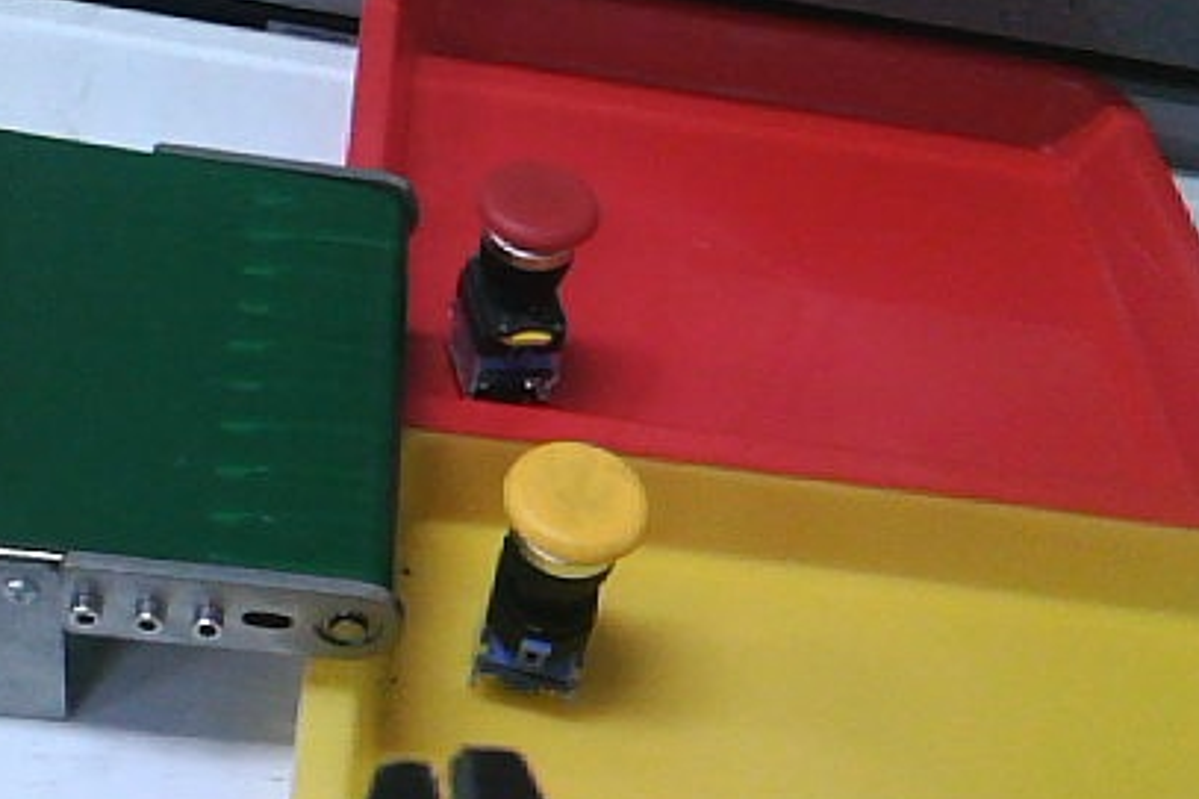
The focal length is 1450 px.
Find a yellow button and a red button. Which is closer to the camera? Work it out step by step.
Yellow button: pixel (570, 493), depth ≈ 36.3 cm
Red button: pixel (537, 207), depth ≈ 43.3 cm
Depths: 36.3 < 43.3
Closer to the camera: yellow button
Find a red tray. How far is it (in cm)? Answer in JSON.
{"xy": [885, 260], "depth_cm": 56.6}
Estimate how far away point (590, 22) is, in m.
0.589
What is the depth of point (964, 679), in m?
0.440
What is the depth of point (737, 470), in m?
0.440
